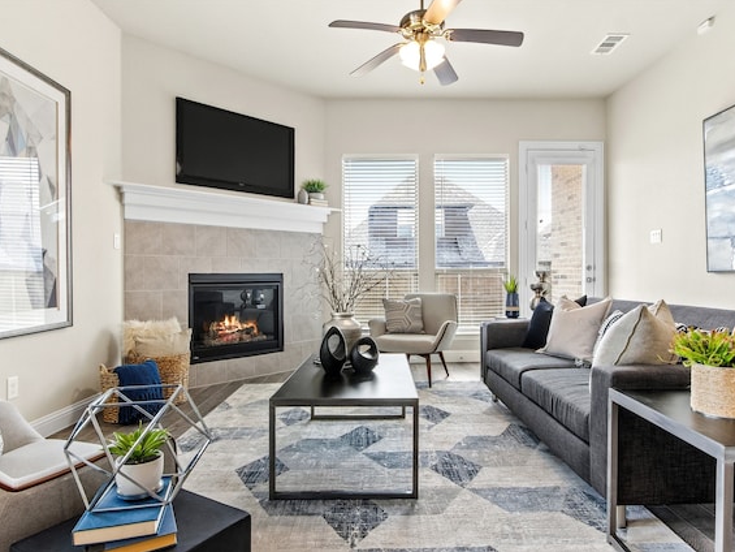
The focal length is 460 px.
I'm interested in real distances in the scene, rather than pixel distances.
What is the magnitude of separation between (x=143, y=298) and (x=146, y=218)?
66 cm

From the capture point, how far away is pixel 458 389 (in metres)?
3.92

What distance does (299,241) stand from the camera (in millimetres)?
4838

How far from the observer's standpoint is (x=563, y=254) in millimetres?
5140

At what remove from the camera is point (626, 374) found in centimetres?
177

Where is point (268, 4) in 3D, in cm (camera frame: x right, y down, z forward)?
(-71, -194, 327)

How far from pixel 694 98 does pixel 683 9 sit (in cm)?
66

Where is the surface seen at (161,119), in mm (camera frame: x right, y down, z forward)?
(-1754, -1337, 3880)

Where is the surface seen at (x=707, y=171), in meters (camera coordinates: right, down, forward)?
(2.49, -0.77, 3.48)

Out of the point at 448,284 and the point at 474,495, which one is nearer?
the point at 474,495

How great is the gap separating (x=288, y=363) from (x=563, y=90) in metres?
4.03

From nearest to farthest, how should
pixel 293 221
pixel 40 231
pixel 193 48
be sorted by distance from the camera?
1. pixel 40 231
2. pixel 193 48
3. pixel 293 221

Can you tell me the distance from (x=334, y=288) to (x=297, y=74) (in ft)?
7.19

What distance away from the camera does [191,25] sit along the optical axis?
11.6 ft

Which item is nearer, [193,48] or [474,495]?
[474,495]

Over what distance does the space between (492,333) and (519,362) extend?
0.58m

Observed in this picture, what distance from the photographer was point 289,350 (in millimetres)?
4743

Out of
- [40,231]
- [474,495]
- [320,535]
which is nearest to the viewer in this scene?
[320,535]

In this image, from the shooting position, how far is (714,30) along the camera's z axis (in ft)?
11.4

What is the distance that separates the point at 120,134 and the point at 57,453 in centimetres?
292

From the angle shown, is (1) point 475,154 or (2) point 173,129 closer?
(2) point 173,129

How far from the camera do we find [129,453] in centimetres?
93

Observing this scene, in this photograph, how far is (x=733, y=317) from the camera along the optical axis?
7.74 feet
